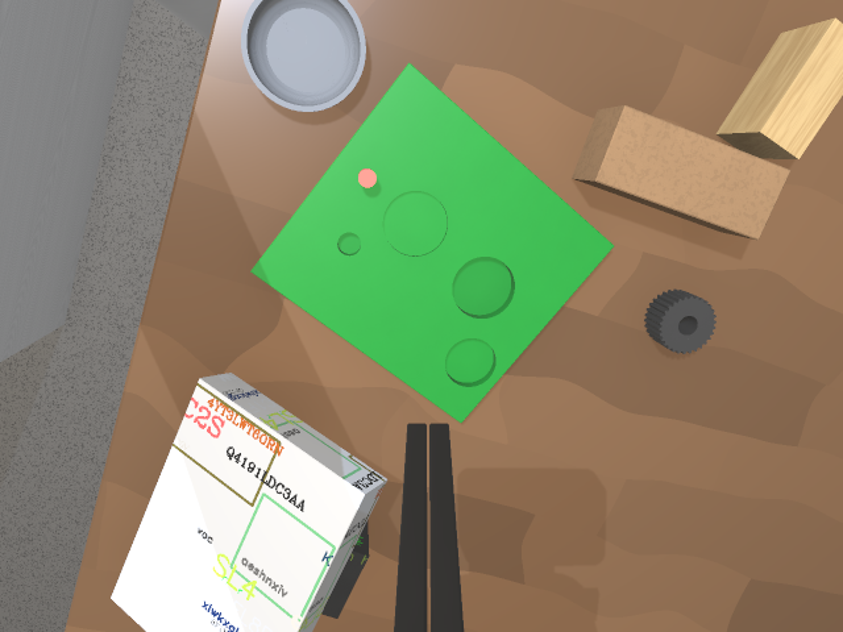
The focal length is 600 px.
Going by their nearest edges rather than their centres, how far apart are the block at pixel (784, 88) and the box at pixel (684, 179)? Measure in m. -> 0.006
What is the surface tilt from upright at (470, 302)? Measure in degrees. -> 90
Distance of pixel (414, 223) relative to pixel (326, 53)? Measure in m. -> 0.110
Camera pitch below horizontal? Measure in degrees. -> 73
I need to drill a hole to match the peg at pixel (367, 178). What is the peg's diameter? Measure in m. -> 0.011
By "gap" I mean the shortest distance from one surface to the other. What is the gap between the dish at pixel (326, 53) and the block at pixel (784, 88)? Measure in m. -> 0.229
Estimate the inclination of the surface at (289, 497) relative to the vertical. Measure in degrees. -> 59
